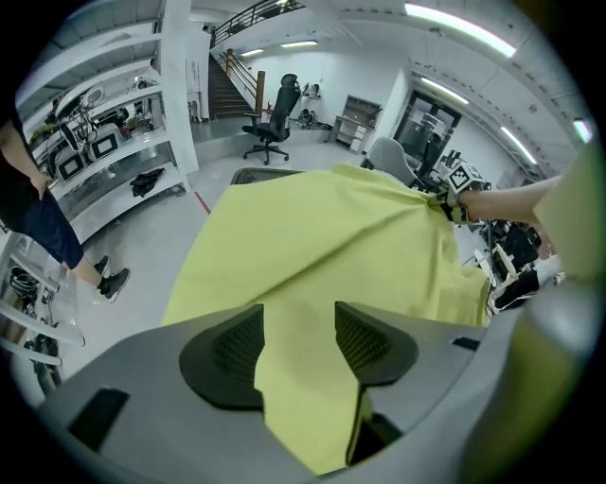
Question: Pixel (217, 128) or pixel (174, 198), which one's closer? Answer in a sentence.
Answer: The nearer to the camera, of pixel (174, 198) and pixel (217, 128), is pixel (174, 198).

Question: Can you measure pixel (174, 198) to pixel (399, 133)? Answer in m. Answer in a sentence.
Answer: From pixel (174, 198) to pixel (399, 133) it is 6.81m.

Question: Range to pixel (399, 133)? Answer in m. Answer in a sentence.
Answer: The depth at pixel (399, 133) is 4.05m.

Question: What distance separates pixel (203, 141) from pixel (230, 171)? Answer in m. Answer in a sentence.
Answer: The distance separating pixel (203, 141) and pixel (230, 171) is roughly 0.67m.

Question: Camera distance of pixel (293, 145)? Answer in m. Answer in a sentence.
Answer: Relative to the camera, pixel (293, 145) sits at a depth of 2.60m.

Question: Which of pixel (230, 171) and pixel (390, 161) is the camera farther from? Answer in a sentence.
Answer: Between pixel (230, 171) and pixel (390, 161), the more distant from the lens is pixel (230, 171).

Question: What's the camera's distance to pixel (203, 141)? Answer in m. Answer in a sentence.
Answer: The camera sees pixel (203, 141) at a depth of 1.50m.

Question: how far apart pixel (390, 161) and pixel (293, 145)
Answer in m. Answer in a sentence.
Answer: As the crow flies, pixel (390, 161) to pixel (293, 145) is 2.23m.

